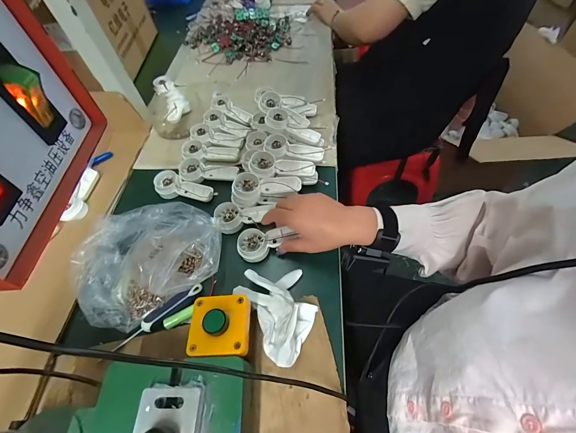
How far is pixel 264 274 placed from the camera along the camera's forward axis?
440 millimetres

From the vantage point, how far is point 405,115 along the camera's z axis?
815 millimetres

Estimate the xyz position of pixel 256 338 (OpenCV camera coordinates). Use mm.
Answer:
(-41, 162, 380)

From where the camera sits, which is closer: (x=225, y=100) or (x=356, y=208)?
(x=356, y=208)

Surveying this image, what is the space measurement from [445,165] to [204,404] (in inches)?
52.92

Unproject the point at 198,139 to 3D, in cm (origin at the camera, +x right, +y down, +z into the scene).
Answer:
(-17.6, -15.2, 56.0)

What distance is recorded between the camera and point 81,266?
1.329 ft

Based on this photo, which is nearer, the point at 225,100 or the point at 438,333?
the point at 438,333

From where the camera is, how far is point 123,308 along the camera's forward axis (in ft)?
1.334

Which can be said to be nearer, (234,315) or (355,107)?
(234,315)

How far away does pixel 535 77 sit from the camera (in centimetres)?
139.2

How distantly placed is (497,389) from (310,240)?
0.235 metres

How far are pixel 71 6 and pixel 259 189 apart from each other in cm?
39.8

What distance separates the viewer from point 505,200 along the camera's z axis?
322 mm

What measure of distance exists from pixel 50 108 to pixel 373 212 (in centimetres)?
34.7

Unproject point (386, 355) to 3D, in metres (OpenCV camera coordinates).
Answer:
(0.163, 0.229, 0.471)

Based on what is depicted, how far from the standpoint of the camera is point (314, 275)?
1.451 feet

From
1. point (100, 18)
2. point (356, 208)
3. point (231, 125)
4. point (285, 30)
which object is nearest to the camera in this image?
point (356, 208)

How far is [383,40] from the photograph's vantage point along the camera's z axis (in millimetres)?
691

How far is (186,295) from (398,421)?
30.1 centimetres

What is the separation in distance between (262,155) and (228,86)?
325mm

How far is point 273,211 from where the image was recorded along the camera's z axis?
0.413 m

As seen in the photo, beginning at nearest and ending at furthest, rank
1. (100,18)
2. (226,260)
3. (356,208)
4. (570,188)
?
(570,188) → (356,208) → (226,260) → (100,18)
